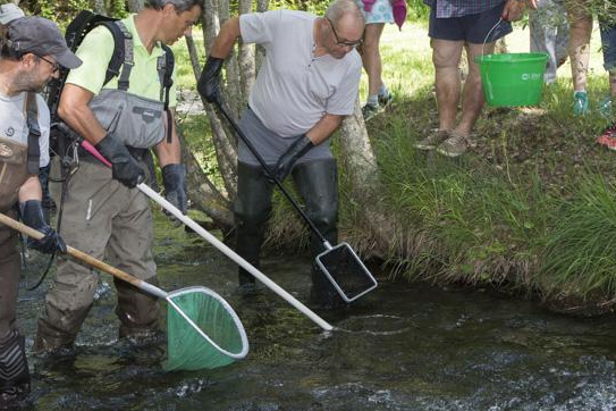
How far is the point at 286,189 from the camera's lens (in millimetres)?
7687

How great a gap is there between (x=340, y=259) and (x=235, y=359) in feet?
3.89

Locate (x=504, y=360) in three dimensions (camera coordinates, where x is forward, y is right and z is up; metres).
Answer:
(5.93, 1.01, -0.80)

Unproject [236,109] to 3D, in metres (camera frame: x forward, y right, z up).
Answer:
(8.22, -0.51, 0.69)

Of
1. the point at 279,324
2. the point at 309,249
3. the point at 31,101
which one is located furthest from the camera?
the point at 309,249

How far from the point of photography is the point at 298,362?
5987mm

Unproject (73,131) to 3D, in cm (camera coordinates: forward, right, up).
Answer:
(542, -111, 35)

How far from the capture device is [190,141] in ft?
32.4

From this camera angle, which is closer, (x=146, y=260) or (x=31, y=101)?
(x=31, y=101)

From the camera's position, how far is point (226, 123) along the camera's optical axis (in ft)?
26.2

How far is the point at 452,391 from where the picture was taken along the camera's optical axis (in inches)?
219

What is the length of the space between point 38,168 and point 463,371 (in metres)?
2.38

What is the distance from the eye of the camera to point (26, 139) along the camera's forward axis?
15.5 feet

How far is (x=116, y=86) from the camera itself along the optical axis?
550 centimetres

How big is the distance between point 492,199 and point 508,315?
0.83 m

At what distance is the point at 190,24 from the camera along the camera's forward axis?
5624 mm

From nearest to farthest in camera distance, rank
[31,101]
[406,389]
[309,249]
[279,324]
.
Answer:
1. [31,101]
2. [406,389]
3. [279,324]
4. [309,249]

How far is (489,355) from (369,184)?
192 centimetres

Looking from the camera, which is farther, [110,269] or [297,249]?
[297,249]

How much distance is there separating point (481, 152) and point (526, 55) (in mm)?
952

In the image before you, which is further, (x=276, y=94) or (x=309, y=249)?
(x=309, y=249)

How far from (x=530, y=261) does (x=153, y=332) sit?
231 centimetres

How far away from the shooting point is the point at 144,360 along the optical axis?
6.05m
